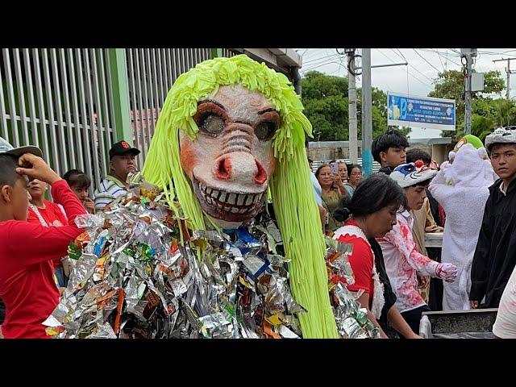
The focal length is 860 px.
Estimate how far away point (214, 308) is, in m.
3.44
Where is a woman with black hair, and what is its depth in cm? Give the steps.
Position in the image: (368, 251)
Edges: (364, 180), (384, 338)
Apparent size = √((384 − 364)² + (338 − 180)²) = 159 px
Real size ≈ 78.9 cm
Depth = focal length × real size / apparent size = 860 × 78.9 / 159 = 426.8 cm
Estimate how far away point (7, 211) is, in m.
3.98
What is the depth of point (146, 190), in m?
3.56
